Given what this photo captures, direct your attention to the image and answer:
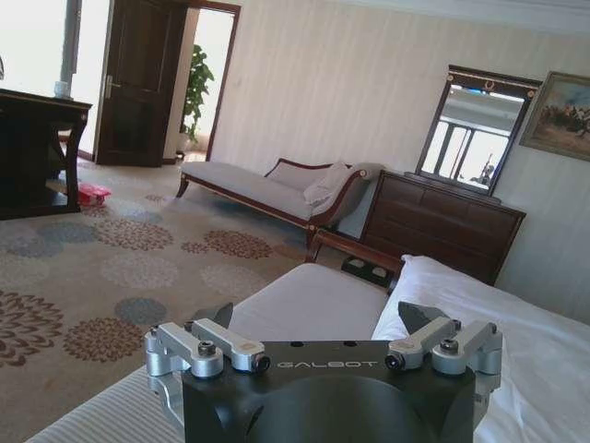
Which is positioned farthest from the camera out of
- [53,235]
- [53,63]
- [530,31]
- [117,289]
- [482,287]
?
[53,63]

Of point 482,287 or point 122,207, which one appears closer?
point 482,287

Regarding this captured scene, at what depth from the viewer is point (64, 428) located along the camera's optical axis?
0.666m

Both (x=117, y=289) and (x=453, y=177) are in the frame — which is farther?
(x=453, y=177)

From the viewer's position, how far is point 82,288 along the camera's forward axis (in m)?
1.838

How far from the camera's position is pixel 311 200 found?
3320mm

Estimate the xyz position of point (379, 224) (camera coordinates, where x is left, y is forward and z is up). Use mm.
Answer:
(-733, 3200, 16)

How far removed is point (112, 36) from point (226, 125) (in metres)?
1.455

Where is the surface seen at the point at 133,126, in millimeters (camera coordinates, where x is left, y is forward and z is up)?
(1970, 4369, 1205)

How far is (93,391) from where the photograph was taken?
1.270 metres

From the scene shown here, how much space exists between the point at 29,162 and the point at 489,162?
12.157 feet

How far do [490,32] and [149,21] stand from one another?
3.509 meters

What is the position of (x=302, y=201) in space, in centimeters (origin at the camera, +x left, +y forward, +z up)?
(-6.1, 331.9, 22.7)

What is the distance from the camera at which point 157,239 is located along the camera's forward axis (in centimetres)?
264.0

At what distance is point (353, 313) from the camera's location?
1391mm

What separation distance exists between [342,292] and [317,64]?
290.6 centimetres

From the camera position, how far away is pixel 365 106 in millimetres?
3576

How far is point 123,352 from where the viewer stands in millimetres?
1496

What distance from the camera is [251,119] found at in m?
4.114

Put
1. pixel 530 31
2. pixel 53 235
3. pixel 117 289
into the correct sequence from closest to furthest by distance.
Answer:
pixel 117 289
pixel 53 235
pixel 530 31

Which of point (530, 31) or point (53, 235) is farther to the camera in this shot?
point (530, 31)

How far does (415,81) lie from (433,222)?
1362mm

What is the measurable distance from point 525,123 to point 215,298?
2.892 metres
